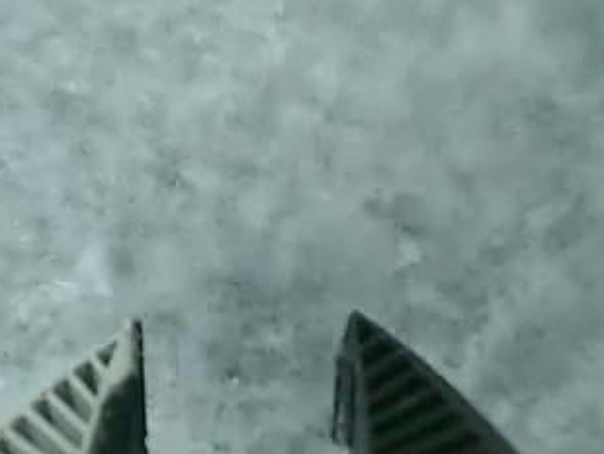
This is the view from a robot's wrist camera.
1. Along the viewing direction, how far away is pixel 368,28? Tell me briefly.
Around 5.5 inches.
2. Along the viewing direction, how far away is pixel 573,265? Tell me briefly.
Around 5.6 inches.
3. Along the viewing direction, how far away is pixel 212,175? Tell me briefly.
Around 5.5 inches.
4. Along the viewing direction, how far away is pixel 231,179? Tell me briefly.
Around 5.5 inches.
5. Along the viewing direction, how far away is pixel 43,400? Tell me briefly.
Around 4.2 inches.
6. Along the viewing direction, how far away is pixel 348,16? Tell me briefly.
Around 5.5 inches.
